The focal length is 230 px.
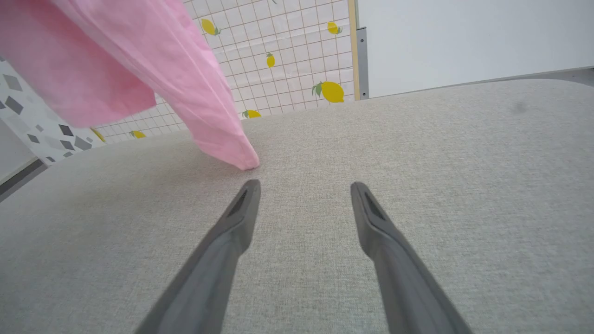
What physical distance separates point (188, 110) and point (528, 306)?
27.6 centimetres

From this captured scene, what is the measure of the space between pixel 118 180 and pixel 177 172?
0.100 m

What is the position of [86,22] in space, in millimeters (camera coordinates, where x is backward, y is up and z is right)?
(-151, 100, -147)

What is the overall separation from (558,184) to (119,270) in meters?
0.374

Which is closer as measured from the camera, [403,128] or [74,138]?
[403,128]

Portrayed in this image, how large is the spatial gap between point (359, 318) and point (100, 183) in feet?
1.273

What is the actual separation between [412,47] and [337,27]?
1.176ft

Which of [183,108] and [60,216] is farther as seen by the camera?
[60,216]

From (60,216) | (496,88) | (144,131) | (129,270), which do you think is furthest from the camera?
(144,131)

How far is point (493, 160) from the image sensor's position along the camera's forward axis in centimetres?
20.6

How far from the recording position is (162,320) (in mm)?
51

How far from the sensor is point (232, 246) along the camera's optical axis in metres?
0.077

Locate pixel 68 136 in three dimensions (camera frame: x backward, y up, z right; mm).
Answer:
(-1119, 154, -1161)

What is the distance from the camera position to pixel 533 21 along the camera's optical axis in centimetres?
78.8

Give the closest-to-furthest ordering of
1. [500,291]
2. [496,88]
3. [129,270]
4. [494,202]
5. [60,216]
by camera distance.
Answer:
[500,291] < [494,202] < [129,270] < [60,216] < [496,88]

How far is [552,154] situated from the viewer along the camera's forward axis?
199mm

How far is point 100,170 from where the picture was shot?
1.207ft

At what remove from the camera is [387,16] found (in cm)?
83.2

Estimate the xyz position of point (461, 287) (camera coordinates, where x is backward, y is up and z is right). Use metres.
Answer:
(-0.135, -0.073, 0.098)

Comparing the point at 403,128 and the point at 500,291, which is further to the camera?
the point at 403,128

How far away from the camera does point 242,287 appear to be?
0.542 feet

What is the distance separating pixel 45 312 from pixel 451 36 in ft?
3.973

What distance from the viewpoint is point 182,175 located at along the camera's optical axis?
294 millimetres
